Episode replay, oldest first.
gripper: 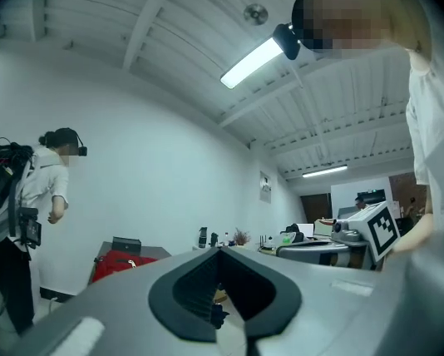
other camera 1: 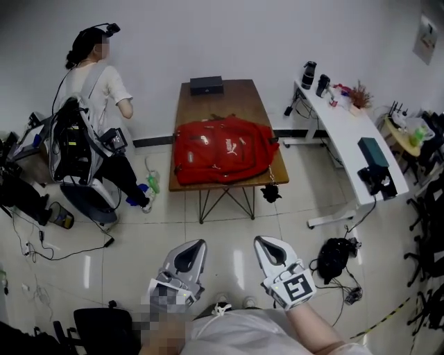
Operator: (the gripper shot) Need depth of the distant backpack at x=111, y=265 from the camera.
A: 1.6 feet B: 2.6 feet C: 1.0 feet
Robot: C
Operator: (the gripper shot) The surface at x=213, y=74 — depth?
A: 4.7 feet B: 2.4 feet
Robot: A
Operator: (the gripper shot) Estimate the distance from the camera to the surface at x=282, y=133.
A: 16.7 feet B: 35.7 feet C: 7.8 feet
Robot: C
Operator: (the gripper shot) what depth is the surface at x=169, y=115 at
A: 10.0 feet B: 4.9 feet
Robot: B
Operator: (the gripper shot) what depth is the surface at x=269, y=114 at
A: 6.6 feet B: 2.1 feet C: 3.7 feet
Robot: A
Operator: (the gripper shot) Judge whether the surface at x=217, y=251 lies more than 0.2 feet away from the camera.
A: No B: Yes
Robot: B
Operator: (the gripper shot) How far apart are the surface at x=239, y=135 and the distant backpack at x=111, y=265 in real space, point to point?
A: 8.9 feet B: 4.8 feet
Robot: A
